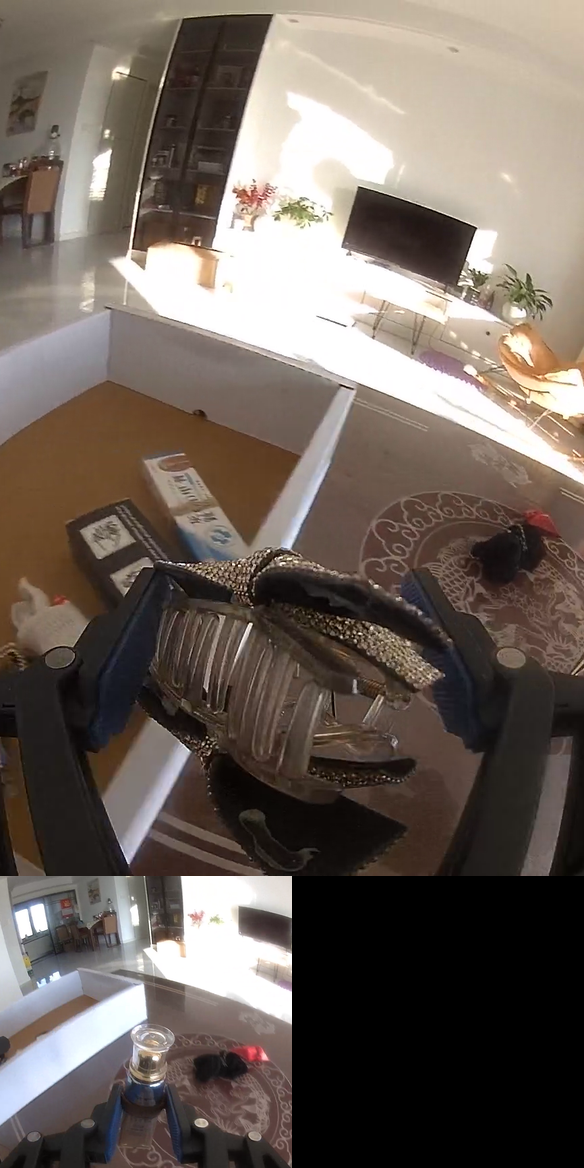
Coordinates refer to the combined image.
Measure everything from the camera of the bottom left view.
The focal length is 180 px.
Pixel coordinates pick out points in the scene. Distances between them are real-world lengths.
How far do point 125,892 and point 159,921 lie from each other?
1.666 m

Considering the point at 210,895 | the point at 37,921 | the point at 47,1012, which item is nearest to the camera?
the point at 47,1012

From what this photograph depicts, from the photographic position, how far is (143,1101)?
0.323ft

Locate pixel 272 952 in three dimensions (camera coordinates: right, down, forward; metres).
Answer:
(1.807, -1.056, 1.977)

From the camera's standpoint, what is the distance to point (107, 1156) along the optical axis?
2.29 inches

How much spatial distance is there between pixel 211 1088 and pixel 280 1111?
0.134 metres

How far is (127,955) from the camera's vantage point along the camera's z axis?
3.342 meters

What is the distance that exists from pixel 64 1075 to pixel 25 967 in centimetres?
328.4

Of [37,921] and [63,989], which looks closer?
[63,989]

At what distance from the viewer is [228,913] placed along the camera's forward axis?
2336 millimetres

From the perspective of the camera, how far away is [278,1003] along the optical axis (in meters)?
1.613

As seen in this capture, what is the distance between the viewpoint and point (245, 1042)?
0.347m

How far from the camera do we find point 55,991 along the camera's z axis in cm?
53.3

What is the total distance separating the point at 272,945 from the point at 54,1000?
2892mm

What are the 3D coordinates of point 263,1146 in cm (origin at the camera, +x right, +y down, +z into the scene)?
(5.1, 5.1, 5.0)

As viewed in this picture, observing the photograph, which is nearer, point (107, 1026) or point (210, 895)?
point (107, 1026)

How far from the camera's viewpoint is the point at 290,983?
74.56 inches

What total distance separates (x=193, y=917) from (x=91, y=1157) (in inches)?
136.46

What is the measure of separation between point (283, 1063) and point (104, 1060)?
371mm

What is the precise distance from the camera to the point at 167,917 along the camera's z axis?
307.1 cm

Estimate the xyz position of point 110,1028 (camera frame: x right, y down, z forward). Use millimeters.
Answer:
(-74, 14, 372)

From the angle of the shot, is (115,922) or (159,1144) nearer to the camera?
(159,1144)

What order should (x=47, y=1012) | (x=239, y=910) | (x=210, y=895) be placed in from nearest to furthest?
(x=47, y=1012) → (x=239, y=910) → (x=210, y=895)
